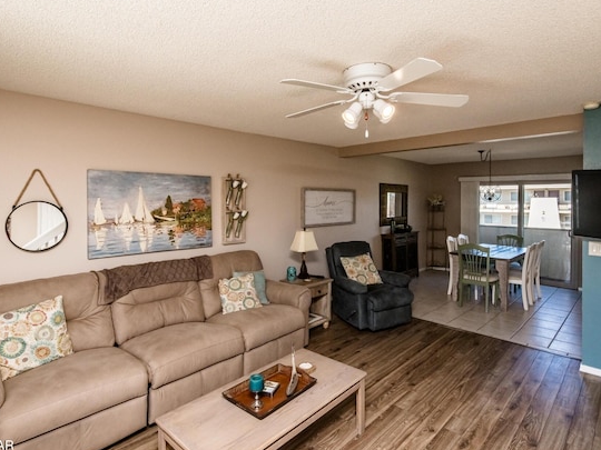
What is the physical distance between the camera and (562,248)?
652 centimetres

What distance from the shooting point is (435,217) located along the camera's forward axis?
8042 mm

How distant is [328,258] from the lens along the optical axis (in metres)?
4.82

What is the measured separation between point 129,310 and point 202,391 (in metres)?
0.90

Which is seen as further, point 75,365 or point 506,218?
point 506,218

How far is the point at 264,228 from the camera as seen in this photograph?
14.5ft

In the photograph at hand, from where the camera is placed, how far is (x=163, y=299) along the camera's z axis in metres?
3.14

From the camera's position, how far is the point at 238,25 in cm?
168

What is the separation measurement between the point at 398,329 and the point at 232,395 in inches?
109

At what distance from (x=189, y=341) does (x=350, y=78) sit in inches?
86.1

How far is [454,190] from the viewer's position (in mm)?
7750

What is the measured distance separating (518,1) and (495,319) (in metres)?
4.14

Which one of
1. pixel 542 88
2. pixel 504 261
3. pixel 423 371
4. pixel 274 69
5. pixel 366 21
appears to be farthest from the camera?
pixel 504 261

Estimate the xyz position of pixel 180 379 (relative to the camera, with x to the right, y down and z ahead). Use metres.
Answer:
(-0.87, 1.13, 2.51)

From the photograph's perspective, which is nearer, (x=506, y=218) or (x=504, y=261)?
(x=504, y=261)

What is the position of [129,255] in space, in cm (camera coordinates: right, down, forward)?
(-160, 28, 323)

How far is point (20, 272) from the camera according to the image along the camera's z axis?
2.65 m

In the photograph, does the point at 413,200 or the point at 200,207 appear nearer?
the point at 200,207

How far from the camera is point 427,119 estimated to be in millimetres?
3577

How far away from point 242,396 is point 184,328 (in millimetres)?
1052

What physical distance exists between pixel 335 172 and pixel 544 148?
3.30 m

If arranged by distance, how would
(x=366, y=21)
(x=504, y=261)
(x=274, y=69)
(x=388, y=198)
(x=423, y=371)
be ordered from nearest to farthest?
(x=366, y=21) < (x=274, y=69) < (x=423, y=371) < (x=504, y=261) < (x=388, y=198)

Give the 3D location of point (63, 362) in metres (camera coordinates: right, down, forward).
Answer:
(-1.58, 0.92, 2.28)
